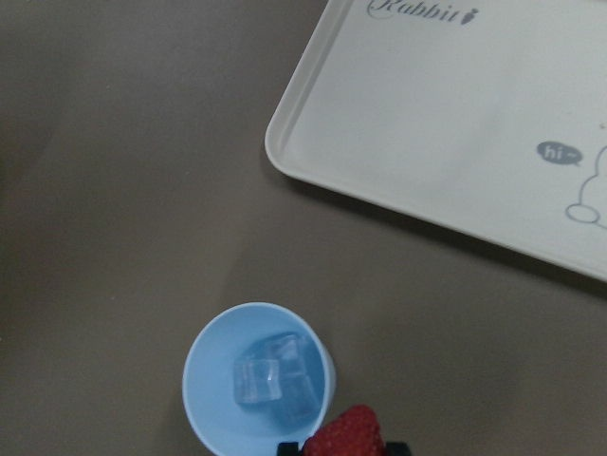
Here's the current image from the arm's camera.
**Question:** The surface at column 16, row 211 vs the surface at column 469, row 57: is the first one farther from the camera?
**Answer:** Yes.

